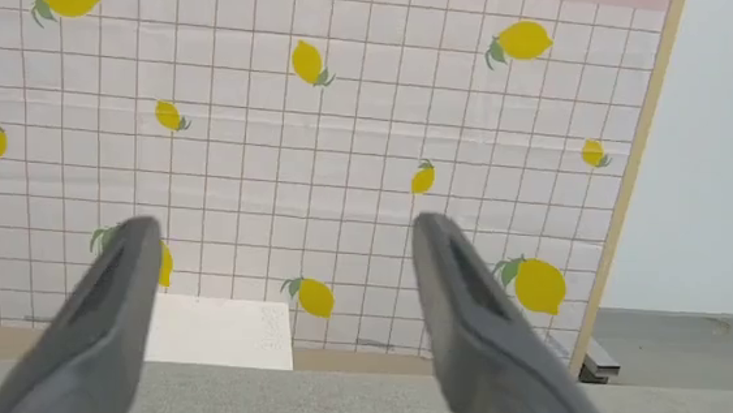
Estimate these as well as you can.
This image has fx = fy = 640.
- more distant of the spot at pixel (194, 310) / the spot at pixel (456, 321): the spot at pixel (194, 310)
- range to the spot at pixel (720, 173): 122.7 cm
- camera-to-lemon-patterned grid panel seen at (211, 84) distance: 83.5 cm
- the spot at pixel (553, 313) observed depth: 104.2 cm
